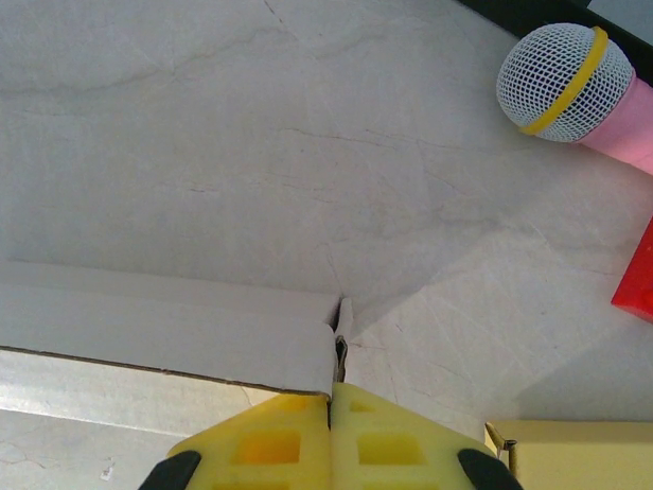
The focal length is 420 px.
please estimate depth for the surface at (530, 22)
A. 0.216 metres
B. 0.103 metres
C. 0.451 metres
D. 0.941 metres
A.
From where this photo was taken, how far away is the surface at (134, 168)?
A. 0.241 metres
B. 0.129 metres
A.
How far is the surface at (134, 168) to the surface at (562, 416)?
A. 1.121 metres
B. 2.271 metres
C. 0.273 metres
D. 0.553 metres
C.
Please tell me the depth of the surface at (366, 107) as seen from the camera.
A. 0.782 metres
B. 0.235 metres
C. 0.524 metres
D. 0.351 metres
B.
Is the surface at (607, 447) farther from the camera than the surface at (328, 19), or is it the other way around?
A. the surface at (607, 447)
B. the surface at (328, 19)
B.
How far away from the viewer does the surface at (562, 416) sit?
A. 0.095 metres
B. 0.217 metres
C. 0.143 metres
B.
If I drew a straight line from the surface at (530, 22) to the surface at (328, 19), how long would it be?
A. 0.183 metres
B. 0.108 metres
B.
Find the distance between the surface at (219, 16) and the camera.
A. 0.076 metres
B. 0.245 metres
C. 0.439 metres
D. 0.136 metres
B.
